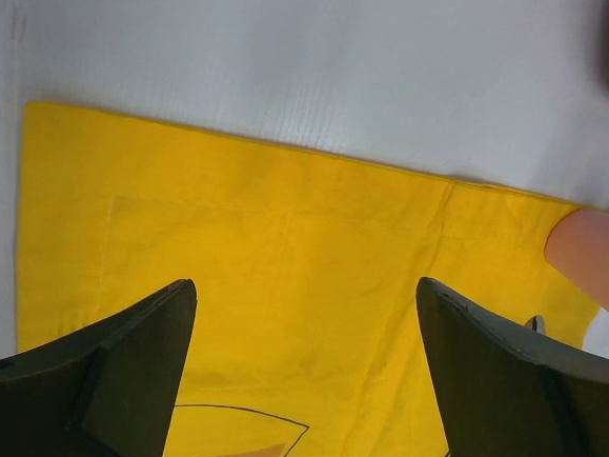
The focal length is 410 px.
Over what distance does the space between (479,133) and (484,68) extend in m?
0.044

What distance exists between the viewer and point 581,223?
35.3cm

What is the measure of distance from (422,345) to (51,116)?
33.0 centimetres

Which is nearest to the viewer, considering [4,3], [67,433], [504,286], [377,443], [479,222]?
[67,433]

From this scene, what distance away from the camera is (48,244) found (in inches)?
8.92

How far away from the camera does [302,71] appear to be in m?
0.237

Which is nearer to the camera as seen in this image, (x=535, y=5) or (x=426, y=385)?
(x=535, y=5)

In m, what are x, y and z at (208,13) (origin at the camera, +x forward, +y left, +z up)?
(0.208, 0.049, 0.109)

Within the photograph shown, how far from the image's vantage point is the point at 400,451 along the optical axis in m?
0.436

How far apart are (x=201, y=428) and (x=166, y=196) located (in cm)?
19.7

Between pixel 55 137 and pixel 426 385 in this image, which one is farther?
pixel 426 385

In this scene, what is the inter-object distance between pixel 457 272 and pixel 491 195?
6.9cm

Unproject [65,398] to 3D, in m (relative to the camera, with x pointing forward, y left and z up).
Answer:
(0.069, 0.041, -0.029)

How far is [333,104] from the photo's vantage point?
252 mm

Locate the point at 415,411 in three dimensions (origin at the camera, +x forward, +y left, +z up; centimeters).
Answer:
(41.3, -11.3, -18.6)

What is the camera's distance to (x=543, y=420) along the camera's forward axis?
0.223 feet

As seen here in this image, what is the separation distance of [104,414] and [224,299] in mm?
200

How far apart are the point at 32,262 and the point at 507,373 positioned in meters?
0.243

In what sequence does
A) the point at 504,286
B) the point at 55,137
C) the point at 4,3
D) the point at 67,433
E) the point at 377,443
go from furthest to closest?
the point at 377,443
the point at 504,286
the point at 55,137
the point at 4,3
the point at 67,433

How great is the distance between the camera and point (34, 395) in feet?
0.202

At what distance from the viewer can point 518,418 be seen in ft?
0.251

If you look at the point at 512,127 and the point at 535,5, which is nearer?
the point at 535,5

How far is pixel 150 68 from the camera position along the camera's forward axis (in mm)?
210
